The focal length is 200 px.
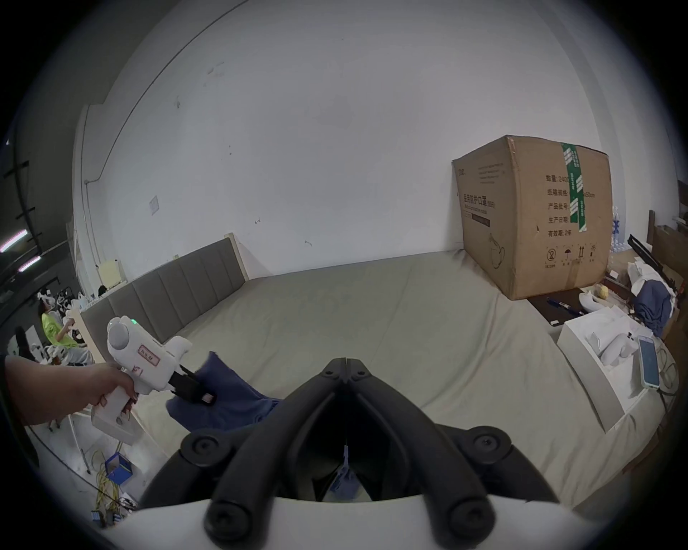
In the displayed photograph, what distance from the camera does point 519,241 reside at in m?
0.436

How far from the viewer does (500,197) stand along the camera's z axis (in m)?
0.484

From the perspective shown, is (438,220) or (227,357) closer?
(227,357)

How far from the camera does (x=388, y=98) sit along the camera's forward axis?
810 millimetres

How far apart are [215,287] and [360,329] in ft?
3.421

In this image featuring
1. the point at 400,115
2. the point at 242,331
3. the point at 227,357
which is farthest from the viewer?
the point at 400,115

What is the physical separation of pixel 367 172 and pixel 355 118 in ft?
1.070

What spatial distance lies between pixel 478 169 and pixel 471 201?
0.195 metres

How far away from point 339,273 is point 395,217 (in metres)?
0.439

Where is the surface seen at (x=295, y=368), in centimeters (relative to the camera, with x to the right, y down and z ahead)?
(-12.4, 24.0, 48.0)

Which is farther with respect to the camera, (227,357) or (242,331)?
(242,331)

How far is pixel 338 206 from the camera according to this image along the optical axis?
44.43 inches

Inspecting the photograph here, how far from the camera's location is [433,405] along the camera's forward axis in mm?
300

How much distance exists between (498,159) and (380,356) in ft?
2.153

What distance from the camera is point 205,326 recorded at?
82.1 cm

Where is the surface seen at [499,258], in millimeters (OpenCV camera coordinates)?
(541, -58, 575)

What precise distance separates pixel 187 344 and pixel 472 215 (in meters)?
1.082

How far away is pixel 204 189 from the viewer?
127.5 centimetres

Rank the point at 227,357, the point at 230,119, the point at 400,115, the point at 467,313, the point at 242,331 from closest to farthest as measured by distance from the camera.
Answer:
the point at 467,313 < the point at 227,357 < the point at 242,331 < the point at 400,115 < the point at 230,119

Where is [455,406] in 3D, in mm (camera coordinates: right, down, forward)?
(201, 235, 280)

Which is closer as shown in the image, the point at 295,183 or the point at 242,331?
the point at 242,331

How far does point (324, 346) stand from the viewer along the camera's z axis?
549 mm

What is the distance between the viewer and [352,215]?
1134 millimetres
